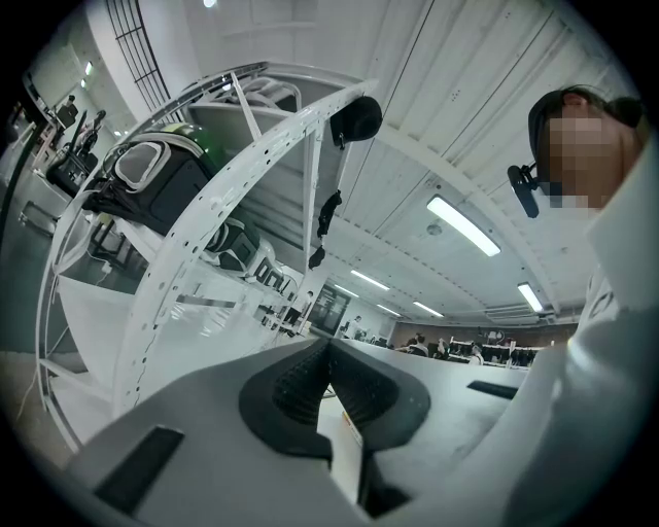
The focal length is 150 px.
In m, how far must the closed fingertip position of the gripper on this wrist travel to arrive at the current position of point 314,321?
5.248

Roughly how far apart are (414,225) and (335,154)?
2.117 m

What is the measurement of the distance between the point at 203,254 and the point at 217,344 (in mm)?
708

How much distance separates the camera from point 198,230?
163 millimetres

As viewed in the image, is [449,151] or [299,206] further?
[449,151]

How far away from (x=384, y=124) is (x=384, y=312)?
16.503 ft

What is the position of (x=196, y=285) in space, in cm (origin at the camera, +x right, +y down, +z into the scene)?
(-20.4, 3.3, 19.7)

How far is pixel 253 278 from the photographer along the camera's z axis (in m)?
0.725

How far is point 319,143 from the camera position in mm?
358

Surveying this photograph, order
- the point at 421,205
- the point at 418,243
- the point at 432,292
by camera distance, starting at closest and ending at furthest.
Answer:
the point at 421,205, the point at 418,243, the point at 432,292

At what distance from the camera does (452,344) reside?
143.77 inches

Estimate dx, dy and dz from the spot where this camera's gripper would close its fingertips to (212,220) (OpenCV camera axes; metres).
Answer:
(-0.167, -0.114, 0.071)

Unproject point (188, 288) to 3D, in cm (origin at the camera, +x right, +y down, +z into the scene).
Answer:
(-20.7, 3.6, 18.4)

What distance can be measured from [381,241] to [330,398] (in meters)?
3.026

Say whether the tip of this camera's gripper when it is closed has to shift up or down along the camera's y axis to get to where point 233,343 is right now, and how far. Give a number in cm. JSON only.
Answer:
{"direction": "down", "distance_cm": 46.6}

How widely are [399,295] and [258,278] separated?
15.409ft

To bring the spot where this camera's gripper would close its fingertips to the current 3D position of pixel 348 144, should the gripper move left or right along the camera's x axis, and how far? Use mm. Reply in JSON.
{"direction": "right", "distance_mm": 96}

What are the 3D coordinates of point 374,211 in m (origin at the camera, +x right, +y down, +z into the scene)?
(0.789, -0.914, 2.535)

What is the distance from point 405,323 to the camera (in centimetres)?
504.7

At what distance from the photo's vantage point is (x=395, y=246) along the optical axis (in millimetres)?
3124

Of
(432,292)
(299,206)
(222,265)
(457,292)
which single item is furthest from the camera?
(432,292)

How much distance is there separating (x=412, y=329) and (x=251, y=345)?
535.3cm

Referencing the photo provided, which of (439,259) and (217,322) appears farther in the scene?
(439,259)

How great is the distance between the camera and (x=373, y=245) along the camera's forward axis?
3149 mm

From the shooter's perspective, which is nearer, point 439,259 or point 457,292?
point 439,259

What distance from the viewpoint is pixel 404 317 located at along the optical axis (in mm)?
4850

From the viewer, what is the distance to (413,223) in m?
2.340
